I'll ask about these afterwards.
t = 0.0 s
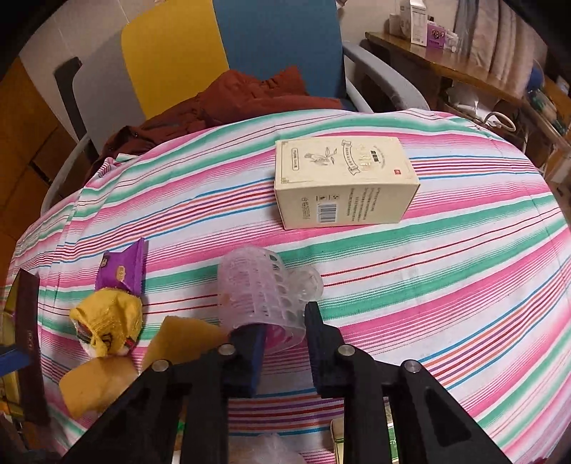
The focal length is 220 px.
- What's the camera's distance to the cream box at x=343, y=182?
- 12.7 cm
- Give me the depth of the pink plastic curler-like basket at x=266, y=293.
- 10.9 cm
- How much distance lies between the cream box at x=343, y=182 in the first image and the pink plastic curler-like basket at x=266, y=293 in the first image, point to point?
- 7.9 cm
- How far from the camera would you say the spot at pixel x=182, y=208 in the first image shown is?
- 20.2 cm
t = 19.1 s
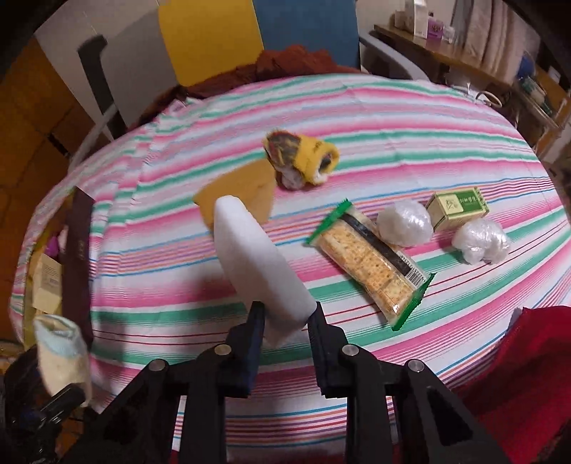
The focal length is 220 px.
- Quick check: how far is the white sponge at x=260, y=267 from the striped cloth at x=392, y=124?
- 28.7 cm
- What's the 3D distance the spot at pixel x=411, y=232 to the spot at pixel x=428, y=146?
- 19.0 cm
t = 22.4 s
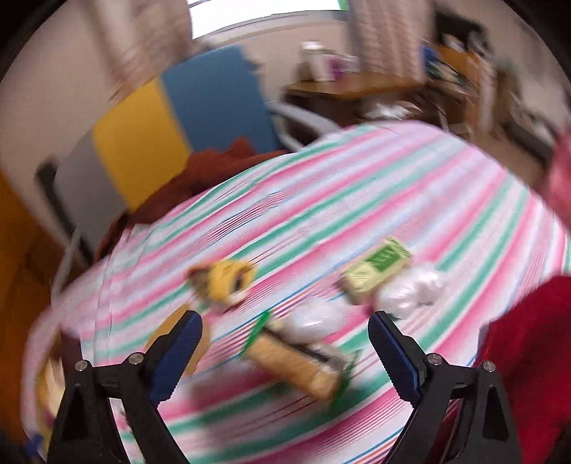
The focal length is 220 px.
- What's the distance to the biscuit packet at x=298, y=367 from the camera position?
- 16.9 cm
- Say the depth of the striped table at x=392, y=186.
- 30.2 cm
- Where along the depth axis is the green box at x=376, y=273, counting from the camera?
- 19.5 cm
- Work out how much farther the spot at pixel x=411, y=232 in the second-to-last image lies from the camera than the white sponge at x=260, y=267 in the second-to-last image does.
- 3.0 cm
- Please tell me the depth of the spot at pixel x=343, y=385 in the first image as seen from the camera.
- 6.5 cm
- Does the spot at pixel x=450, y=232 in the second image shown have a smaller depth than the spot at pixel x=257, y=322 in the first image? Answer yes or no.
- No
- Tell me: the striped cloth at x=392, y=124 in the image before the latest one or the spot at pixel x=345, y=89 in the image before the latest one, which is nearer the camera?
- The striped cloth at x=392, y=124 in the image before the latest one
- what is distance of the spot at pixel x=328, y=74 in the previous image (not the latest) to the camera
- 30.9 cm
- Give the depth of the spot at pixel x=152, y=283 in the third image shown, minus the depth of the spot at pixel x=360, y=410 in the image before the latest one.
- 26.5 cm
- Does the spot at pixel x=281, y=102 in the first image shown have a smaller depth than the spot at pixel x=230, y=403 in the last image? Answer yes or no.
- No
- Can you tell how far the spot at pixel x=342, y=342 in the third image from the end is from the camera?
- 8.6 cm
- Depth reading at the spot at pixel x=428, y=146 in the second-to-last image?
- 22.7 cm
